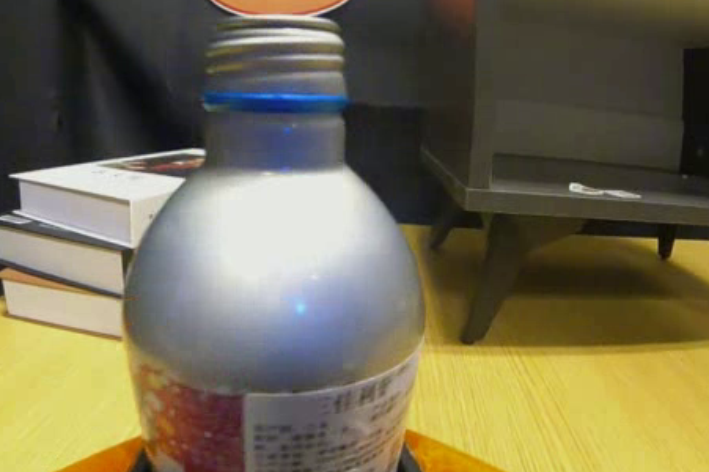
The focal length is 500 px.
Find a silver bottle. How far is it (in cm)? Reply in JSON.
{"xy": [275, 321], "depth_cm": 7.6}
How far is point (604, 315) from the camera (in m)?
0.377
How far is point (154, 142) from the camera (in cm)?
78.2
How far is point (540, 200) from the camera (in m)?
0.307
